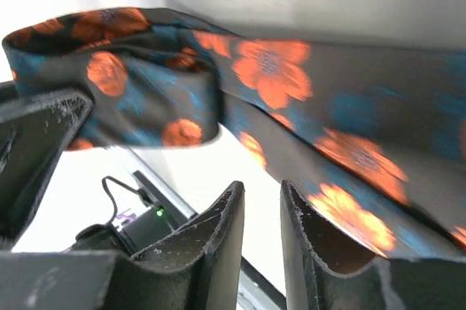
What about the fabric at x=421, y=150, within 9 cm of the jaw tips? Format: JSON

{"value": true}

